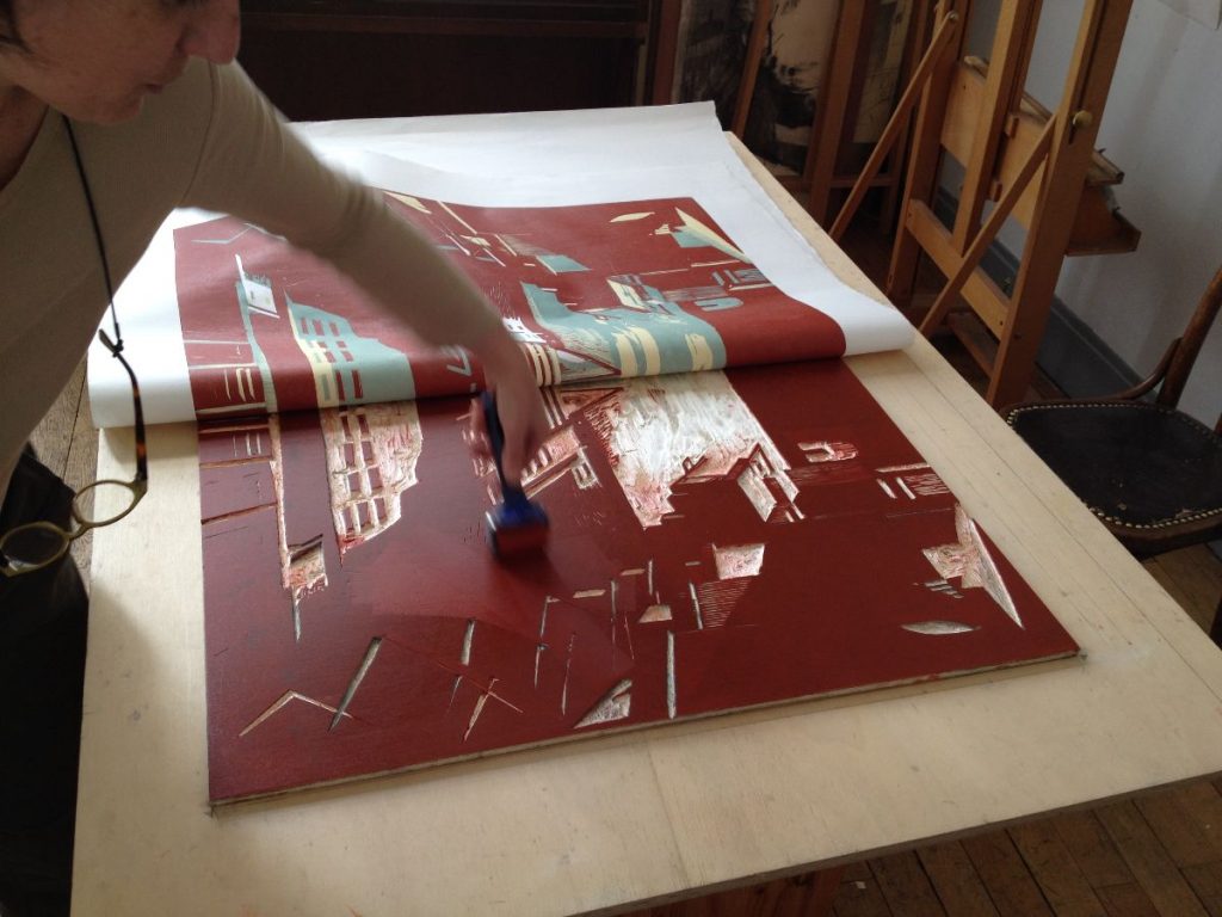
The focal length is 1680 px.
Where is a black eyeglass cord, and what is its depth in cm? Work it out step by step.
Position in the image: (94, 233)
Edge pixels: (65, 115), (121, 350)
Size in the image = √((121 − 65)² + (350 − 115)²) = 242 px
Real size ≈ 19.0 cm
Depth = focal length × real size / size in the image = 1680 × 19.0 / 242 = 131.9 cm
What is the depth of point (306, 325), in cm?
174.2
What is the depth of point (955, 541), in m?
1.559
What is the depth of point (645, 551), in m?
1.522
